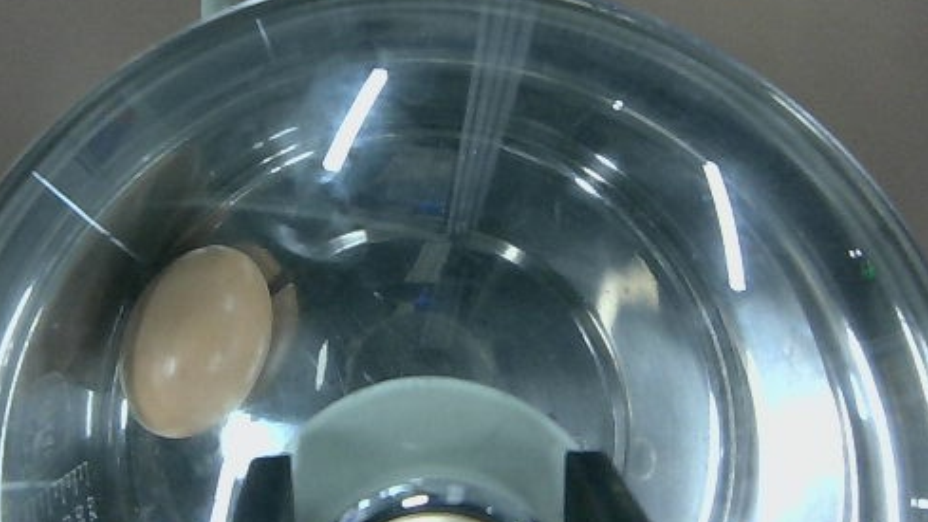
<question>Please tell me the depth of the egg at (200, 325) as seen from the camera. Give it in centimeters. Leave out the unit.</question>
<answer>25.2</answer>
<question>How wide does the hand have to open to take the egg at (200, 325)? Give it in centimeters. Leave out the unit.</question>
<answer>4.0</answer>
